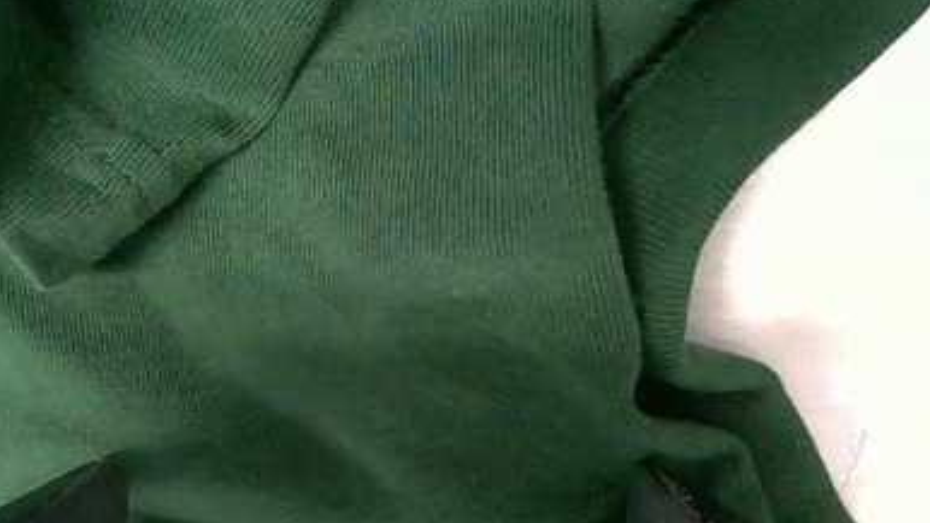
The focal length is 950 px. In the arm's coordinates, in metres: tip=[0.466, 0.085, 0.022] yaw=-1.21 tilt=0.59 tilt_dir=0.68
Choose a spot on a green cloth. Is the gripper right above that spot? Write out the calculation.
Green cloth: at (273, 153)
Going straight down, the gripper lands at: (375, 490)
Error right in the image ≈ -0.012 m
Error up in the image ≈ 0.053 m
Image right, in the arm's axes = (cos(yaw), sin(yaw)) = (cos(-1.21), sin(-1.21)) = (0.353, -0.936)
Image up, in the arm's axes = (-sin(yaw), cos(yaw)) = (0.936, 0.353)
Move = error right × image right + error up × image up = -0.012 × (0.353, -0.936) + 0.053 × (0.936, 0.353) = (0.045, 0.030) m
Goal = tip + move = (0.466, 0.085) + (0.045, 0.030) = (0.511, 0.115) m
Distance to move = √(0.045² + 0.030²) = 0.054 m
Lined up (within 0.02 m)? 0.054 ≥ 0.02, so no
